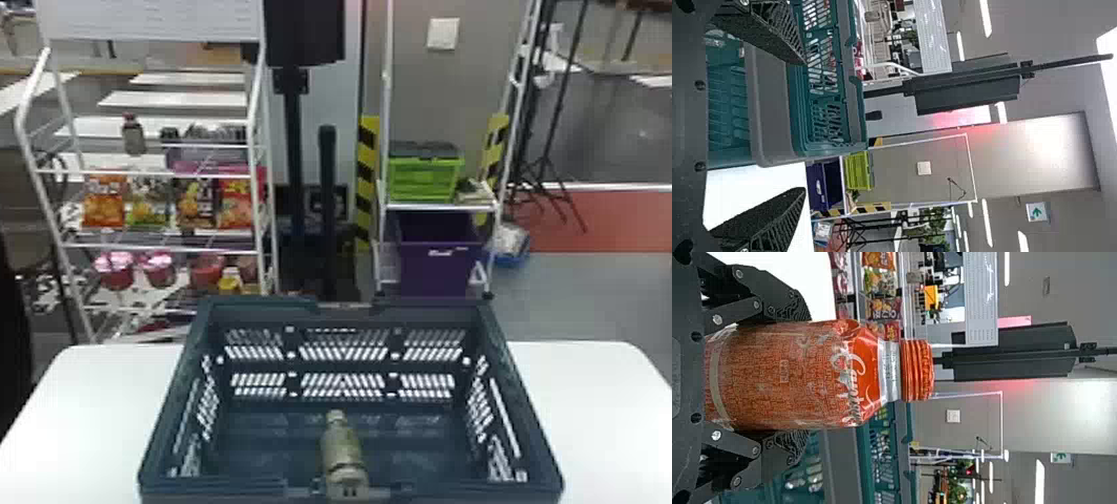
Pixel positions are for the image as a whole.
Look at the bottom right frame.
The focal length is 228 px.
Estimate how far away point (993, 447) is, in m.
2.183
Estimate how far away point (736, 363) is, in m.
0.121
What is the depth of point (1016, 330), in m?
1.452
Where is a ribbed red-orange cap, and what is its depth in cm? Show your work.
Pixel: (916, 371)
Edge pixels: (917, 339), (917, 400)
Size in pixels = 400 − 339 = 61 px
Real size ≈ 3.6 cm
Distance from the camera = focal length × real size ÷ size in pixels = 228 × 3.6 ÷ 61 = 13.5 cm
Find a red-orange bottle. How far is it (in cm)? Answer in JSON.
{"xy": [814, 375], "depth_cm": 11.5}
